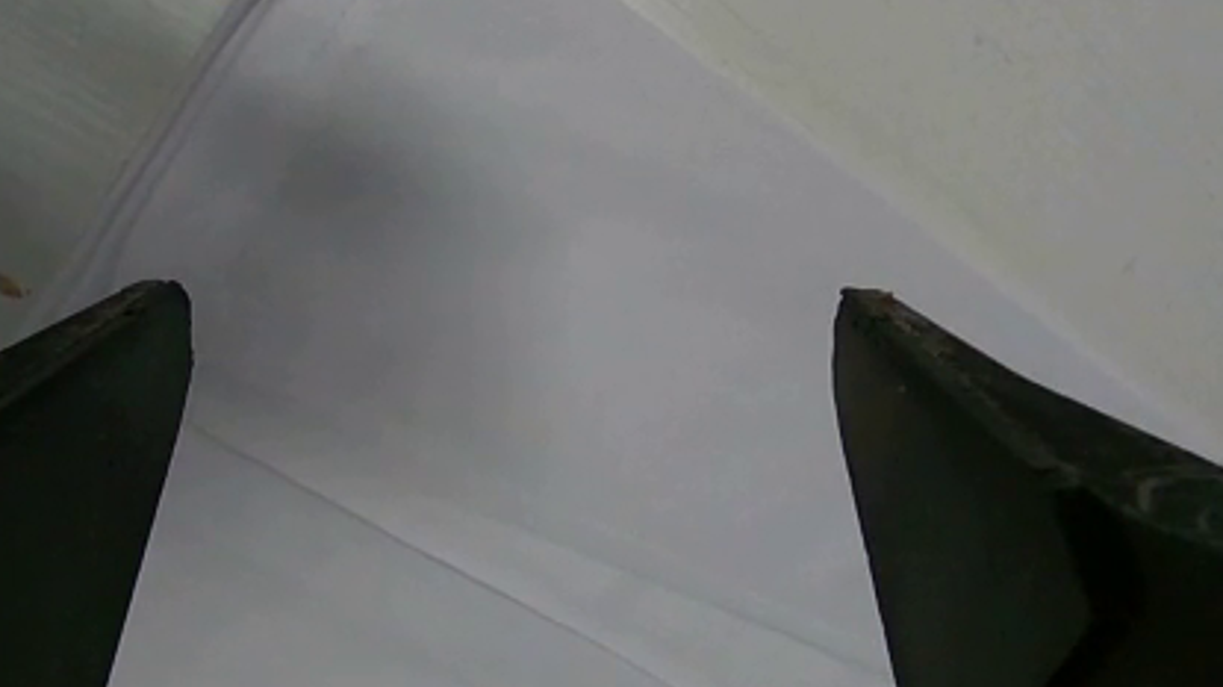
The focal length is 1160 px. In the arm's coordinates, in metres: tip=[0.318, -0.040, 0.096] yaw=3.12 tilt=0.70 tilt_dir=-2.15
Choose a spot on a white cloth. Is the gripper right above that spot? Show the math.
White cloth: pixel (505, 591)
Where the gripper would land: (347, 148)
Gap right in the picture ≈ 0.031 m
Gap up in the picture ≈ -0.111 m
Picture right, in the arm's axes = (cos(yaw), sin(yaw)) = (cos(3.12), sin(3.12)) = (-1.000, 0.022)
Picture up, in the arm's axes = (-sin(yaw), cos(yaw)) = (-0.022, -1.000)
Move = gap right × picture right + gap up × picture up = 0.031 × (-1.000, 0.022) + (-0.111) × (-0.022, -1.000) = (-0.029, 0.112) m
Goal = tip + move = (0.318, -0.040) + (-0.029, 0.112) = (0.289, 0.072) m
Distance to move = √((-0.029)² + 0.112²) = 0.116 m
Lined up (within 0.02 m)? 0.116 ≥ 0.02, so no
